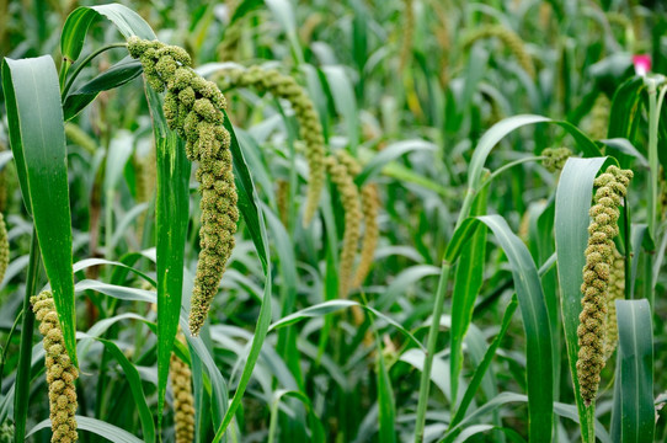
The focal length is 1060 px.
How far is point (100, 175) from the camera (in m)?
1.218
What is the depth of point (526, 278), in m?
0.803
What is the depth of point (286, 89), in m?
1.016
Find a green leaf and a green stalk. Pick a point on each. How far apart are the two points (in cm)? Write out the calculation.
Green leaf: pixel (167, 235), depth ≈ 71.3 cm
Green stalk: pixel (652, 154), depth ≈ 89.6 cm
Offset in the image plane ≈ 38.7 cm
Depth offset = 89.6 - 71.3 = 18.3 cm
Distance = √(offset in the image plane² + depth offset²) = √(38.7² + 18.3²) = 42.8 cm
